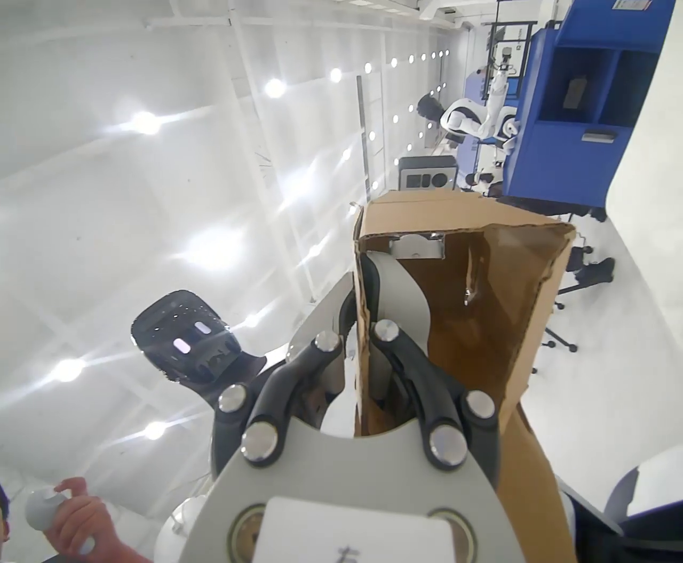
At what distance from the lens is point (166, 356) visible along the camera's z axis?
1.629 ft

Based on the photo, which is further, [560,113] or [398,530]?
[560,113]

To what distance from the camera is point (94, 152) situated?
220.2 centimetres

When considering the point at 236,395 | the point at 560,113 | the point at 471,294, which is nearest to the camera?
the point at 236,395

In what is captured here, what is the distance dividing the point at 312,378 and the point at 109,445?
13.698 feet

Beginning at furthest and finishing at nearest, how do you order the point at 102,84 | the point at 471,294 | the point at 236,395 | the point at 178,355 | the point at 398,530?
the point at 102,84, the point at 178,355, the point at 471,294, the point at 236,395, the point at 398,530

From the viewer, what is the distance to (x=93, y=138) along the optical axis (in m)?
2.18

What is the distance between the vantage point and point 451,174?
0.29 m

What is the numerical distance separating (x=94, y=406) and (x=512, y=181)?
4.14 meters

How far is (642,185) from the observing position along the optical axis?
15.64 inches

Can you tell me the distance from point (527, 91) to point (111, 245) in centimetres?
355.2

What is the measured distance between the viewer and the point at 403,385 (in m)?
0.08

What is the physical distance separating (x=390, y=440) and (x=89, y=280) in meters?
3.50

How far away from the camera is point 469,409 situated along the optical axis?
6.9 centimetres

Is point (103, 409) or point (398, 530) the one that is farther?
point (103, 409)

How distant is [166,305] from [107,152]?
294.4cm

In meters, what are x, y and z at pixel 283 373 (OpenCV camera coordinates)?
(-0.021, 0.033, 0.076)

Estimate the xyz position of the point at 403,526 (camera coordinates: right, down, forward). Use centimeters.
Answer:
(0.9, 4.9, 4.4)

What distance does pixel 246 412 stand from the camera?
0.07 m

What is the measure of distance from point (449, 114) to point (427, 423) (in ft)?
7.16

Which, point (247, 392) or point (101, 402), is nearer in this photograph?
point (247, 392)

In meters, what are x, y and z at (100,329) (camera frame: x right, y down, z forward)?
(-2.664, 0.671, 2.407)

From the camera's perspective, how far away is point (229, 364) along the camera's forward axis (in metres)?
0.52
